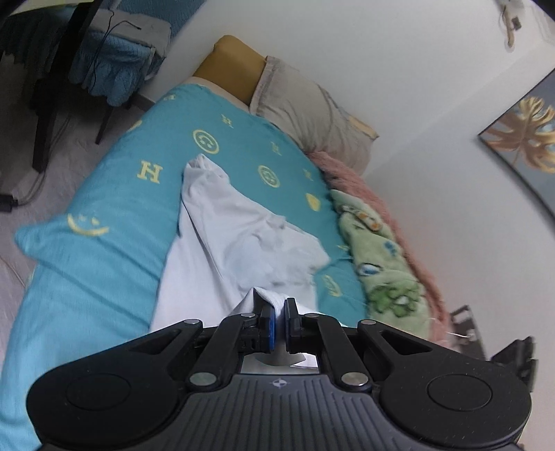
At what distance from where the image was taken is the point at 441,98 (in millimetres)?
1067

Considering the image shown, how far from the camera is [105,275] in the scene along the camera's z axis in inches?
9.81

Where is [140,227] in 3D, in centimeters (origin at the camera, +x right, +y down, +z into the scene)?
(-19.3, -2.1, 32.0)

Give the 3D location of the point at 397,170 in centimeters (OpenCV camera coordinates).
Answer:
(66.3, -40.2, 131.5)

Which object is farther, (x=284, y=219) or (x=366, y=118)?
(x=366, y=118)

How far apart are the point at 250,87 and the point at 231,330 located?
103.1 centimetres

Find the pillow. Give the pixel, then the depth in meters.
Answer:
[312,118], 0.962 meters

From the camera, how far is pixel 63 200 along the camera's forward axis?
0.581 m

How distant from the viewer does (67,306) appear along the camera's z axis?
201mm

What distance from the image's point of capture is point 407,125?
121.3cm

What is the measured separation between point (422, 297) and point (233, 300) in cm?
63.8

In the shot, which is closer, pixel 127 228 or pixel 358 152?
pixel 127 228

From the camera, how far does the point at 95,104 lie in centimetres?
80.8

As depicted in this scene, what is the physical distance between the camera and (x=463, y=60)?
86.3 cm

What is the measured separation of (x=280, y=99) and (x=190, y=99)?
391 mm

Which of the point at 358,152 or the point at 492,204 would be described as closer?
the point at 492,204

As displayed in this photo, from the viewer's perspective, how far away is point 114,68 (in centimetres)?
56.5

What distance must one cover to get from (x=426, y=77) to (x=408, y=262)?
994 millimetres
